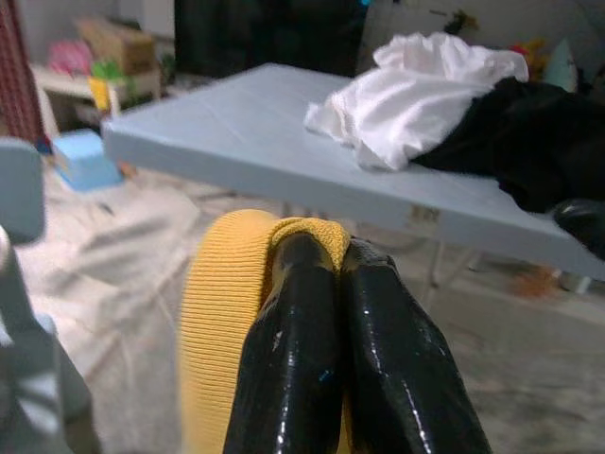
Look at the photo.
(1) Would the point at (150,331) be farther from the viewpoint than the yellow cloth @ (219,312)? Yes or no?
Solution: yes
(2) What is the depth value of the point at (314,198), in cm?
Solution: approx. 41.9 cm
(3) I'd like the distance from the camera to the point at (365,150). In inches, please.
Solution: approx. 18.2 in
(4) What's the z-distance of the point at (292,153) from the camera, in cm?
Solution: approx. 44.7 cm
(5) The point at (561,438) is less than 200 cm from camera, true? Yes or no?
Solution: yes
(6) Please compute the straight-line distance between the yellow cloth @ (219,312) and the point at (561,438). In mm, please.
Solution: approx. 1242 mm
